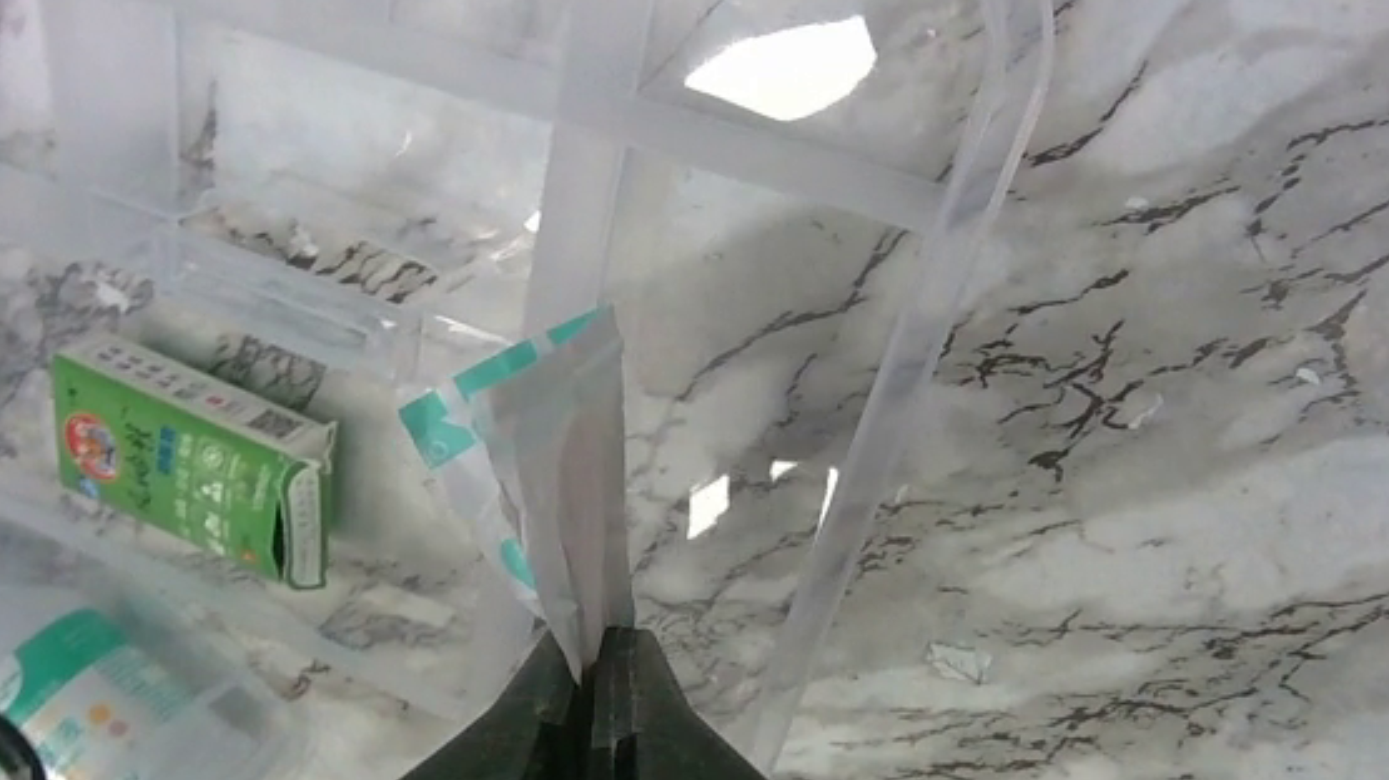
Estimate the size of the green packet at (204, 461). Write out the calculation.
Actual size ~ 6.1 cm
Edge pixels: (55, 402), (328, 511)
Size in pixels = sqrt((328 - 55)**2 + (511 - 402)**2) = 294 px
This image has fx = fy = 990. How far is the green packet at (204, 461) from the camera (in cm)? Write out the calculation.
Depth = focal length * actual size / size in pixels = 990 * 6.1 / 294 = 20.5 cm
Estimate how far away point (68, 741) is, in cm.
22.9
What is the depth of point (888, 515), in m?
0.17
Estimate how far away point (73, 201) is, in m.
0.21
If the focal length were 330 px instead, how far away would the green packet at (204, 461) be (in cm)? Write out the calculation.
Depth = focal length * actual size / size in pixels = 330 * 6.1 / 294 = 6.8 cm
